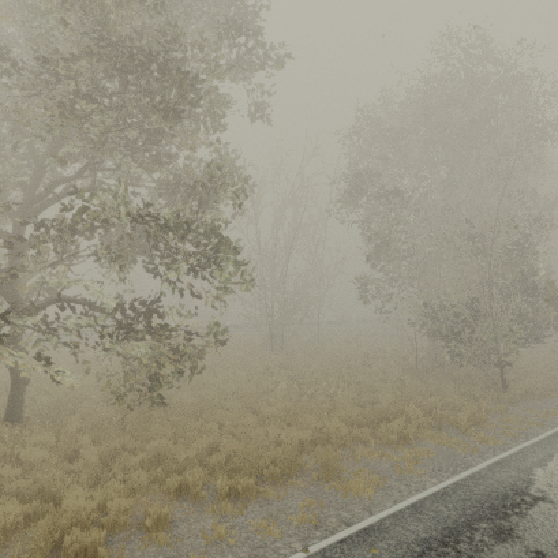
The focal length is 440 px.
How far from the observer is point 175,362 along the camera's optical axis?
12770 millimetres

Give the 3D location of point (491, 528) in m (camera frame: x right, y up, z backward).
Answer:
(3.57, -4.10, -7.64)

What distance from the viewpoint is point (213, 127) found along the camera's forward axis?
450 inches

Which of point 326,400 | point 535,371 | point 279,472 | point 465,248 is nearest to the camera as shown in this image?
point 279,472

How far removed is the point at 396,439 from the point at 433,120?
48.3 feet

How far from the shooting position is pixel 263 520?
27.3 feet

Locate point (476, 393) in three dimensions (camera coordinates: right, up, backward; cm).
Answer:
(785, -442, -1747)

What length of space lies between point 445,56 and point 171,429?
1940 centimetres

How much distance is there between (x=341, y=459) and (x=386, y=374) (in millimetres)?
9656

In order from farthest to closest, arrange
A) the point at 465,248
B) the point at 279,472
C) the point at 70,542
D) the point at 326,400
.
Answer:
the point at 465,248, the point at 326,400, the point at 279,472, the point at 70,542

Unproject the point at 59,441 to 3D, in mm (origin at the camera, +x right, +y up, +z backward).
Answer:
(-5482, -3987, -11806)

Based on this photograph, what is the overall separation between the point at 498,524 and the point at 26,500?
29.0 feet

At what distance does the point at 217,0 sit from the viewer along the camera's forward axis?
1146 cm

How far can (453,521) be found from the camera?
789 centimetres

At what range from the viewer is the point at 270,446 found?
11.7 m

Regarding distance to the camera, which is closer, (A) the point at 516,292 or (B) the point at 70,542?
(B) the point at 70,542

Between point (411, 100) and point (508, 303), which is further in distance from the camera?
point (411, 100)

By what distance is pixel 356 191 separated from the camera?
784 inches

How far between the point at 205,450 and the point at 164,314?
3563 mm

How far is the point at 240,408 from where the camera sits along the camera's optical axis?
578 inches

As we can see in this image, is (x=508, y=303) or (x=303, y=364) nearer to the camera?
(x=508, y=303)

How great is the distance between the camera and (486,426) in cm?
1380
